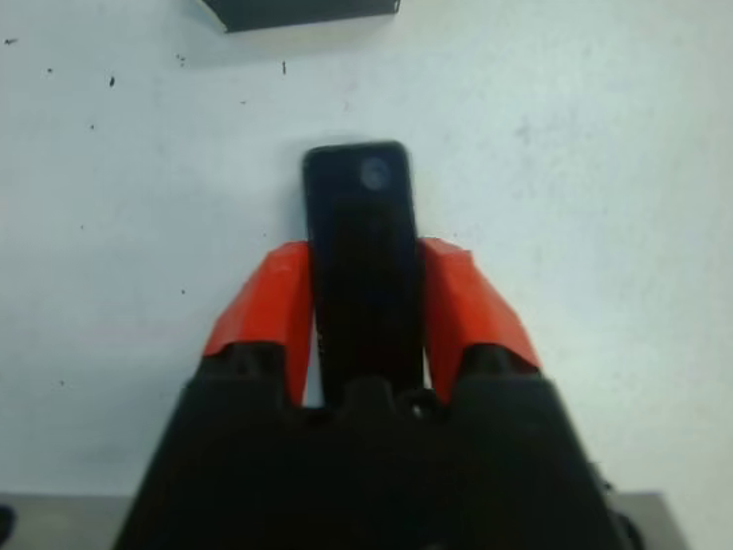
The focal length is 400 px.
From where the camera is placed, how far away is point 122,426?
0.114 m

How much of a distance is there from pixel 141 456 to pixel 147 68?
0.356 ft

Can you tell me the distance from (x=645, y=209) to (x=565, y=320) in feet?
0.134

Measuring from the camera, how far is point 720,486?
133mm

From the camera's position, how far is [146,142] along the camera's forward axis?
108 millimetres

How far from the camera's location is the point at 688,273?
12.4 cm

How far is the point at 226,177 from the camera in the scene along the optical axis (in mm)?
111

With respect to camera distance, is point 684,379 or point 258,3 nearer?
point 258,3

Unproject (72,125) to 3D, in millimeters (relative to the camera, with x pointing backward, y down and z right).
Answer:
(-106, -40, -78)

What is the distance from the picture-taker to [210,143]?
0.359ft

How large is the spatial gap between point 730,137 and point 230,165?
5.86 inches

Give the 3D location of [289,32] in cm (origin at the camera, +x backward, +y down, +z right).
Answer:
(-10.8, -6.4, -2.1)

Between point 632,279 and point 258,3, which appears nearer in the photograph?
point 258,3

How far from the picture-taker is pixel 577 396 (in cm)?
12.4

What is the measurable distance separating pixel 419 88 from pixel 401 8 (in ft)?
0.069

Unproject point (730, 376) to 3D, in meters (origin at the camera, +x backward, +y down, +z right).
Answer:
(-0.129, 0.033, 0.120)

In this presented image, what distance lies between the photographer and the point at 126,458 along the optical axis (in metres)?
0.115

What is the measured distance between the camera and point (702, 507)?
133 millimetres

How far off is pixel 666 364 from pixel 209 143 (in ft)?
0.503

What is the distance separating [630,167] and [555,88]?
32mm

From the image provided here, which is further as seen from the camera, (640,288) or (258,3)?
(640,288)
